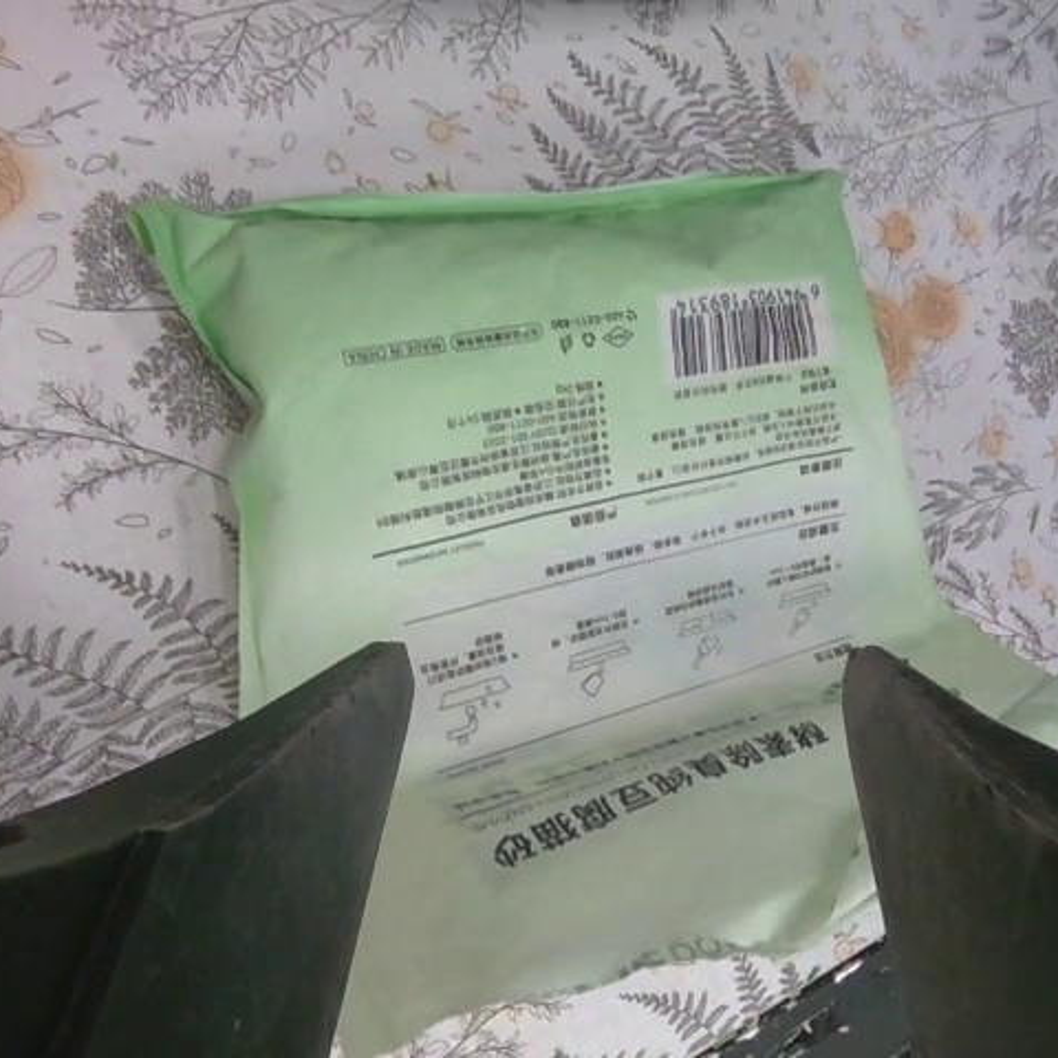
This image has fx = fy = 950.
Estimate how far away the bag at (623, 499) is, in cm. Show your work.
Physical span: about 24.3 cm
Edges: (550, 195), (732, 944)
Span in pixels = sqrt((732 - 550)^2 + (944 - 195)^2) = 771 px
Distance from the camera = focal length * physical span / span in pixels = 950 * 24.3 / 771 = 29.9 cm
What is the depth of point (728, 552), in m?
0.349
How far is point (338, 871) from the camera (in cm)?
11.4
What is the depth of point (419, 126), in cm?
33.6
